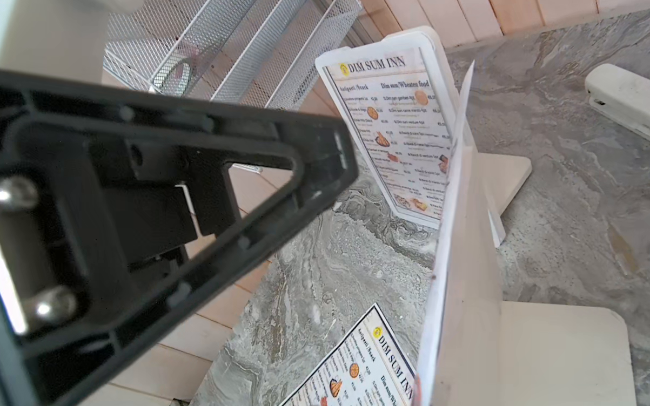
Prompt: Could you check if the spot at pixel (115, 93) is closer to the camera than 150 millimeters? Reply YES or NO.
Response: YES

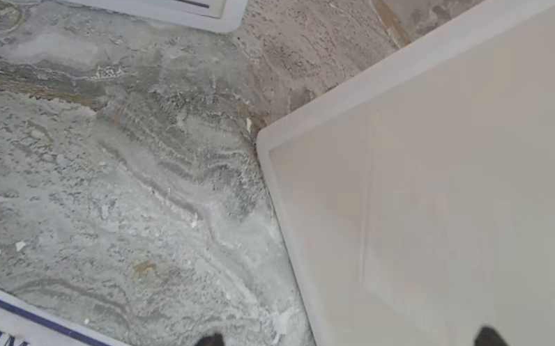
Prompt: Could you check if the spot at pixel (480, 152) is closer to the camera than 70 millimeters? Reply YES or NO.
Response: NO

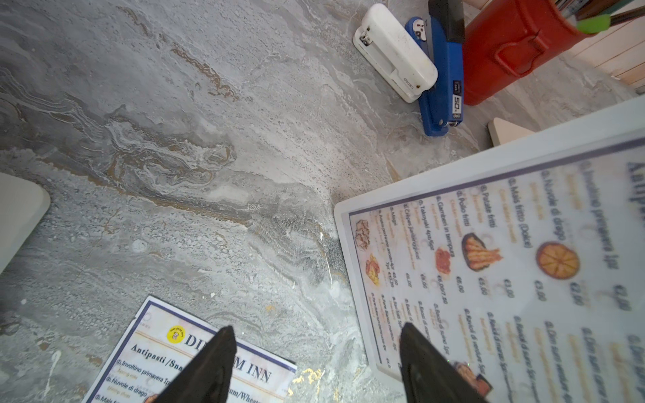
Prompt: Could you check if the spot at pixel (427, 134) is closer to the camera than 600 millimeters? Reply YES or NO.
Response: YES

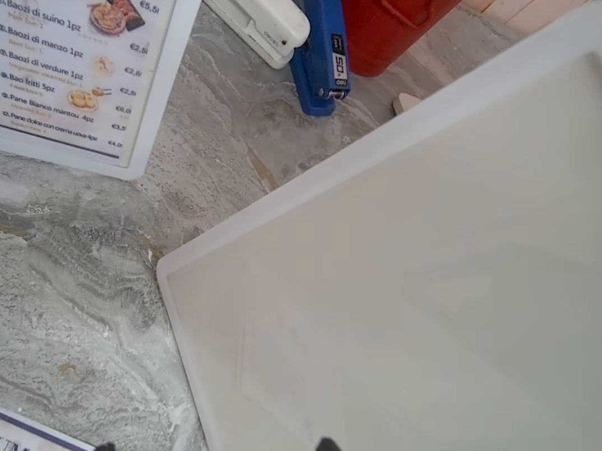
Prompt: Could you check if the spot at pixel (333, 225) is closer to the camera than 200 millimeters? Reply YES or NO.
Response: YES

